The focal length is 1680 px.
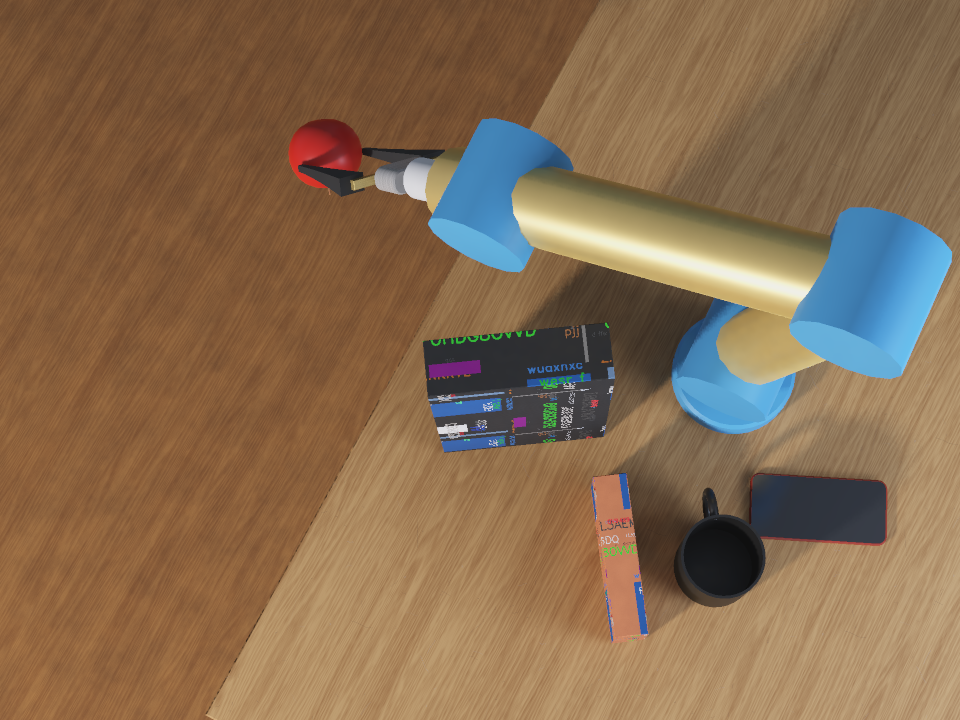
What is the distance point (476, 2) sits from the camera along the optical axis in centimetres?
303.3

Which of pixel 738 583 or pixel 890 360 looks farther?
pixel 738 583

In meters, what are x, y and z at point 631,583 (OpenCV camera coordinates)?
(0.164, 0.242, 1.815)

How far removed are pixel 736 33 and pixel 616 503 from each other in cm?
61.9

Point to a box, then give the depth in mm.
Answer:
(520, 386), 1647 mm

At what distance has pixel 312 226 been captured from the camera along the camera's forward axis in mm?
2943

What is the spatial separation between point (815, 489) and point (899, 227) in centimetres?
53.1

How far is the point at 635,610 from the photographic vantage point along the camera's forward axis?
180.8 cm

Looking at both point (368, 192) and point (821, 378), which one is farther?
point (368, 192)

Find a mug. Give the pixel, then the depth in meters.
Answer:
(719, 557), 1.898 meters

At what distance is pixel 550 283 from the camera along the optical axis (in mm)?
1986

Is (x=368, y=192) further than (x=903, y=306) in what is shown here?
Yes

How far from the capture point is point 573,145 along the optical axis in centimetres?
202.5

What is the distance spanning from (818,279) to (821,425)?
49.9 centimetres

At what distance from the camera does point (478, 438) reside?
187.7cm

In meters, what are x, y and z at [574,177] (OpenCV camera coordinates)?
(0.091, -0.175, 1.614)

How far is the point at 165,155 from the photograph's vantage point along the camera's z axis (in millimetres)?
2984

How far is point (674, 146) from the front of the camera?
202.1 cm

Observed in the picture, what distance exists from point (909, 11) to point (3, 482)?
5.519 ft
